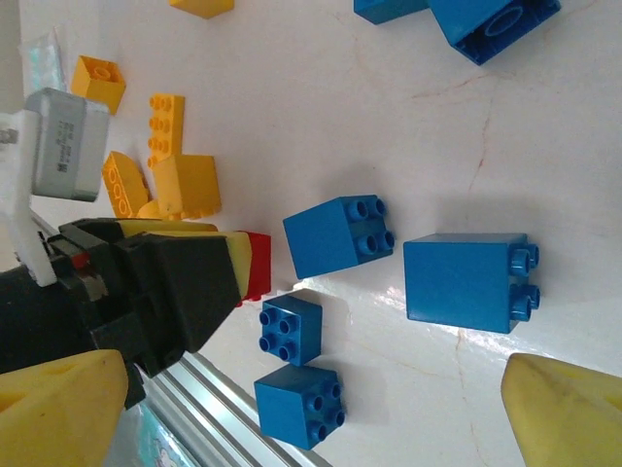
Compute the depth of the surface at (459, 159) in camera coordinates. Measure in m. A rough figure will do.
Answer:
~0.16 meters
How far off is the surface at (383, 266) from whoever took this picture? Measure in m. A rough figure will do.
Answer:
~0.19 meters
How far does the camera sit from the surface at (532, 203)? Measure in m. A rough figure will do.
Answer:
~0.15 meters
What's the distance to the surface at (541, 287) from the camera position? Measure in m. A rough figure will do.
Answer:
~0.15 meters
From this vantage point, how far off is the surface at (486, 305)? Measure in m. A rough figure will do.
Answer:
~0.13 meters
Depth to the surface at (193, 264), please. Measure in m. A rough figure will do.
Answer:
~0.18 meters
